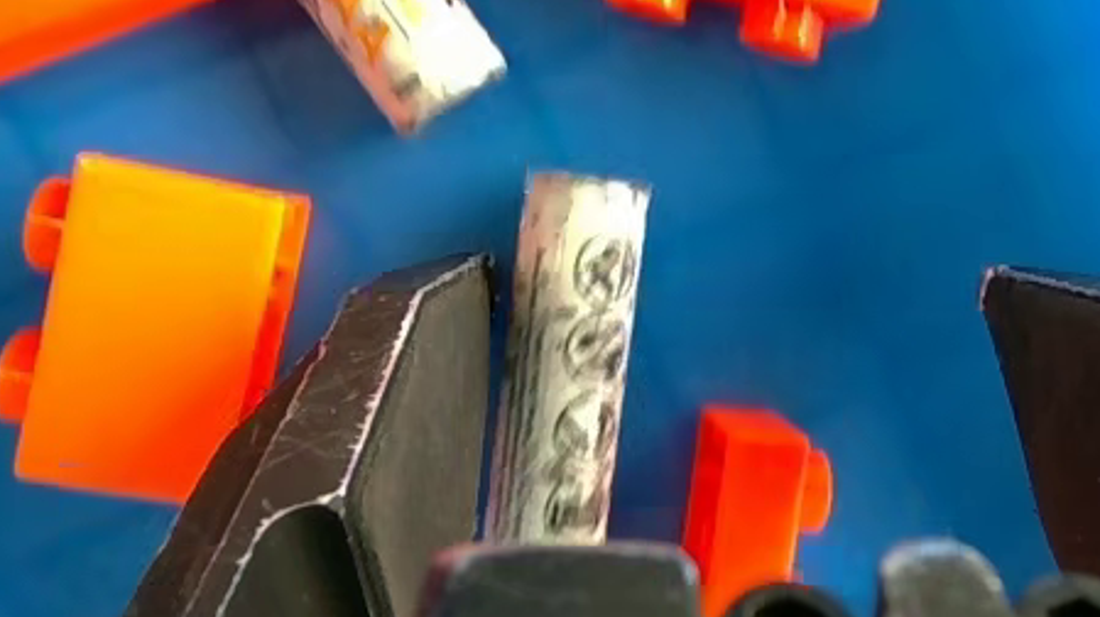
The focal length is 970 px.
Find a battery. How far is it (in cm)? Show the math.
Position in the image: (579, 236)
Opposite edges: (508, 354), (625, 369)
Size in the image = √((625 - 508)² + (369 - 354)²) = 118 px
Physical size ≈ 1.2 cm
Distance from the camera = focal length · physical size / size in the image = 970 · 1.2 / 118 = 9.9 cm
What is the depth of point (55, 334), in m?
0.085
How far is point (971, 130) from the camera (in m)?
0.109
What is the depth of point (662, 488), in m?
0.114
